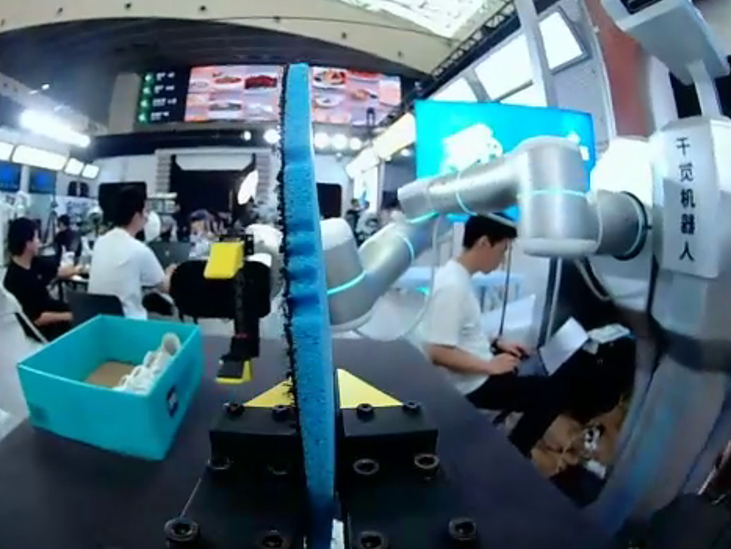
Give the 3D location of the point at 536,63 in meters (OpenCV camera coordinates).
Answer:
(1.146, -1.291, 1.592)

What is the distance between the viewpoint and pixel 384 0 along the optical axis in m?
3.88

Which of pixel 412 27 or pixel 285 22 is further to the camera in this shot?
pixel 412 27

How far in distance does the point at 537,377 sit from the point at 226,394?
46.04 inches

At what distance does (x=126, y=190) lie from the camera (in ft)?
4.50

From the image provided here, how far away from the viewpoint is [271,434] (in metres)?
0.07

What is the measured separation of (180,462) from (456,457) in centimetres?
48.5

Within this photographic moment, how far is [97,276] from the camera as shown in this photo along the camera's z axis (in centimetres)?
127.2

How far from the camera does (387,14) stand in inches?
170.65

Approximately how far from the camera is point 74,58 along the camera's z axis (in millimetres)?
3298

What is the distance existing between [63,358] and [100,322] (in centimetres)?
19.2

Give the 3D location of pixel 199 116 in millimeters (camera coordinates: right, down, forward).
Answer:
(-3052, -2939, 5108)

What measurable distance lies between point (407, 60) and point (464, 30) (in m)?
1.26

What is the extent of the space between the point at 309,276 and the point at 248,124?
664.7 centimetres

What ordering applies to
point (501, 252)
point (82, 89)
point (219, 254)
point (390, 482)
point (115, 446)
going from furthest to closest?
point (82, 89) → point (501, 252) → point (115, 446) → point (219, 254) → point (390, 482)

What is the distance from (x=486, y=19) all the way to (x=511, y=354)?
5.01 m

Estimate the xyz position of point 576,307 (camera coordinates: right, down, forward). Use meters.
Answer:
(1.232, 0.214, 1.637)

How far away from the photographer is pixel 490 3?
3445 mm

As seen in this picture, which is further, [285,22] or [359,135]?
[359,135]

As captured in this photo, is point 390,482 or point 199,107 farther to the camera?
point 199,107

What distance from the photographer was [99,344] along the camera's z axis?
2.116 ft

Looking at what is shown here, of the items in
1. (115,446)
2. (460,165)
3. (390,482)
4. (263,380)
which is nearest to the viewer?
(390,482)

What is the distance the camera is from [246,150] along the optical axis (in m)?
5.80
